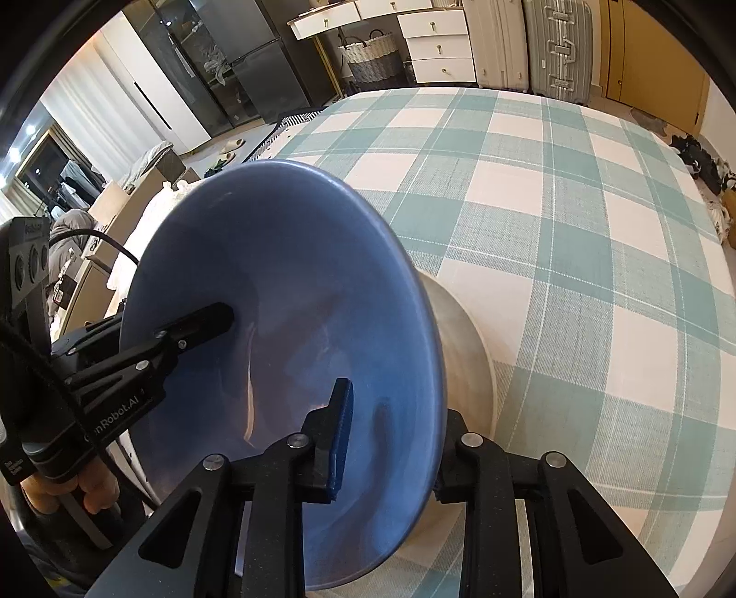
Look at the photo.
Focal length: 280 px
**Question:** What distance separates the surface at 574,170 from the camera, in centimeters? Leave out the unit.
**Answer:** 24.7

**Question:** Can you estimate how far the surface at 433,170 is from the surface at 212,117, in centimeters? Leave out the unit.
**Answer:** 304.7

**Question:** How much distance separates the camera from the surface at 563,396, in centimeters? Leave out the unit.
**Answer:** 16.8

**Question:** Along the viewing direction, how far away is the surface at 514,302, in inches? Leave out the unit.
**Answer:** 8.2

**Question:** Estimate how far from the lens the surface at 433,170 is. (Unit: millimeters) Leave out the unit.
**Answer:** 302

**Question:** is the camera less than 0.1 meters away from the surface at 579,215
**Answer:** No.

